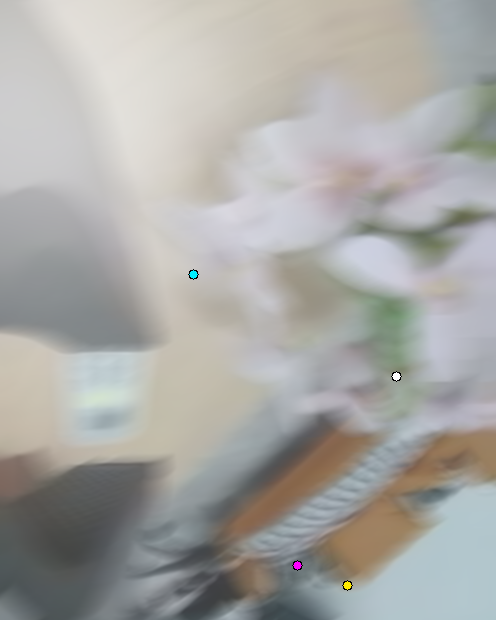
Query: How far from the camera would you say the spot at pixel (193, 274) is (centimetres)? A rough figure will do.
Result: 21
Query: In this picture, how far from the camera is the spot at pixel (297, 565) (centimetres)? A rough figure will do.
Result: 92
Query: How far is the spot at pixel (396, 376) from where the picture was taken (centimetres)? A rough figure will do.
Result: 13
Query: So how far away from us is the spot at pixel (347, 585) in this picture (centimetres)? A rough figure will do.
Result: 96
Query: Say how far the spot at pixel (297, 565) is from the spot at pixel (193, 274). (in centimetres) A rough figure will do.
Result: 140
